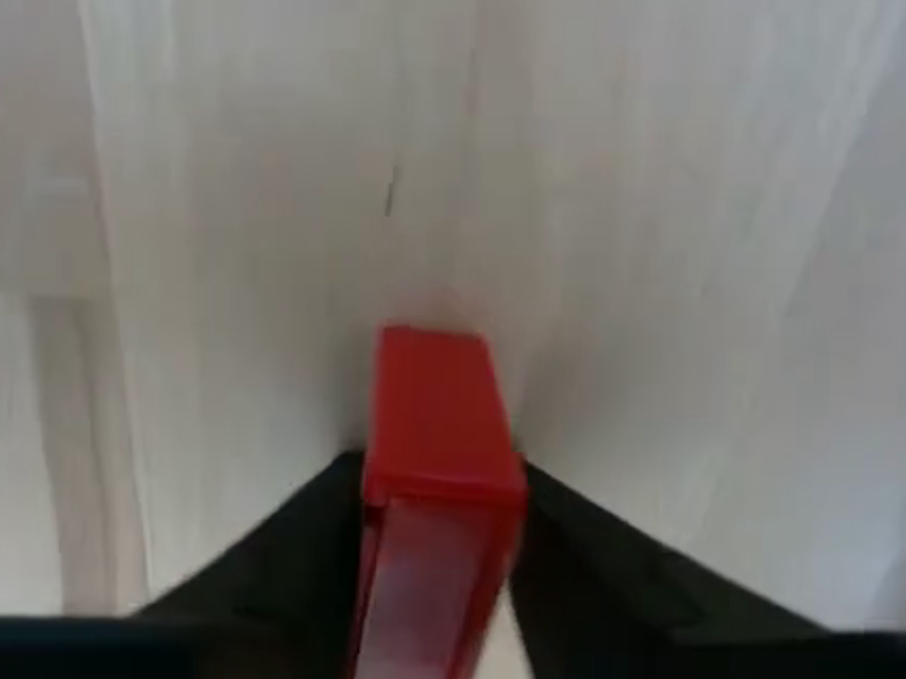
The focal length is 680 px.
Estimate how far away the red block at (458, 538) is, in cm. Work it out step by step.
Actual size ~ 1.7 cm
Edges: (364, 530), (519, 544)
Size in pixels = sqrt((519 - 364)**2 + (544 - 530)**2) = 156 px
Distance = focal length * actual size / size in pixels = 680 * 1.7 / 156 = 7.4 cm
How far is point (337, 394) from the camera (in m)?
0.097
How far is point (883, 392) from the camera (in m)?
0.093
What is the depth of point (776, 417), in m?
0.095
